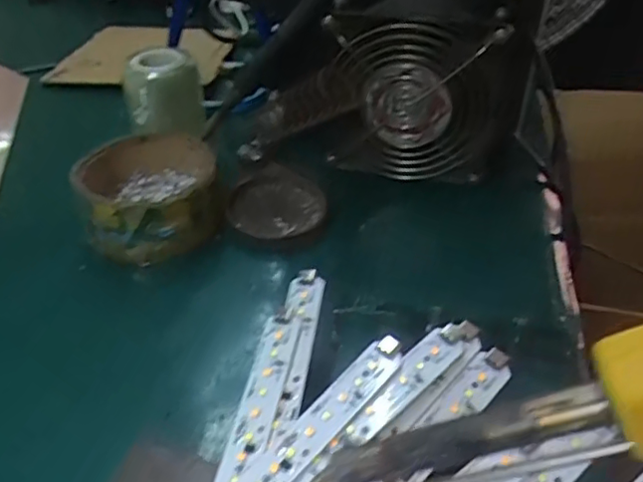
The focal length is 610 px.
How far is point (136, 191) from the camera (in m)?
0.365
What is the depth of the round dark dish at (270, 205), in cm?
39.7
